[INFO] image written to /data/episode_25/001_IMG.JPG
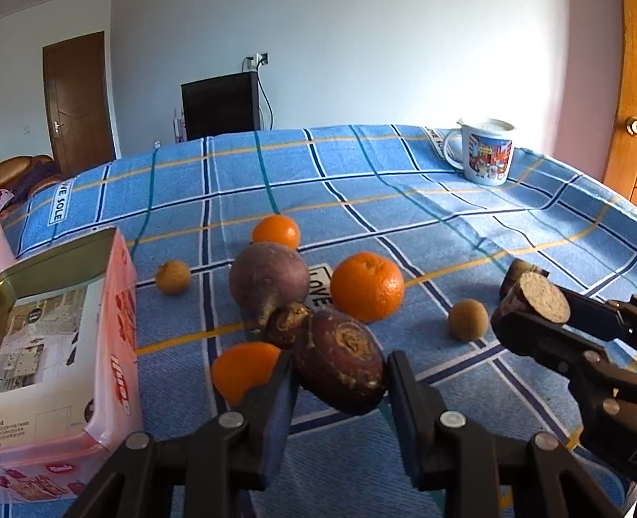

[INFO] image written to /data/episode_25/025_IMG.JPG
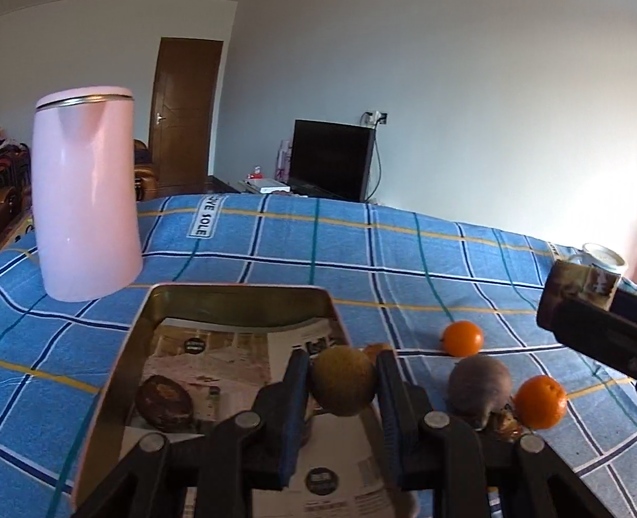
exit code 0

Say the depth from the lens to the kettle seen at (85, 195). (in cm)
Roughly 24.5 centimetres.
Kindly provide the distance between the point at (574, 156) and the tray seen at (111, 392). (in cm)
Roughly 145.2 centimetres.
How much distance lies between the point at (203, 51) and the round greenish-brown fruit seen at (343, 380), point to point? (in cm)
Roughly 467.6 centimetres.
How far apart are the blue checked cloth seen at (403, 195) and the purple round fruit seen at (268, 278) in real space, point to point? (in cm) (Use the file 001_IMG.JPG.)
Roughly 25.4 centimetres.
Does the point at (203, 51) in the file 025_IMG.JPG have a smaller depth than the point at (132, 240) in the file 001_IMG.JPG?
No.
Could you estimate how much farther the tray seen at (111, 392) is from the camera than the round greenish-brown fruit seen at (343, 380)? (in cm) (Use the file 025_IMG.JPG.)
Roughly 3.6 centimetres.
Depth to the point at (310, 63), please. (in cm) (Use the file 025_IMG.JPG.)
Roughly 218.9 centimetres.
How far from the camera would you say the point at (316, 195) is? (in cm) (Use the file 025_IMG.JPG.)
Roughly 200.6 centimetres.
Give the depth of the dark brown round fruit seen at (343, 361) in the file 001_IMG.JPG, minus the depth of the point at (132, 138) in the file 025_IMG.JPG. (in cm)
-19.1 centimetres.
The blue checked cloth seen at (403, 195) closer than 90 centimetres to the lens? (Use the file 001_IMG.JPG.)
Yes.
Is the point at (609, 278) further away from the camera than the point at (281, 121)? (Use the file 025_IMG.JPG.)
No.
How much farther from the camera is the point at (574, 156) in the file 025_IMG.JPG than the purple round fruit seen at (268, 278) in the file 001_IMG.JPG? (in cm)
73.1 centimetres.
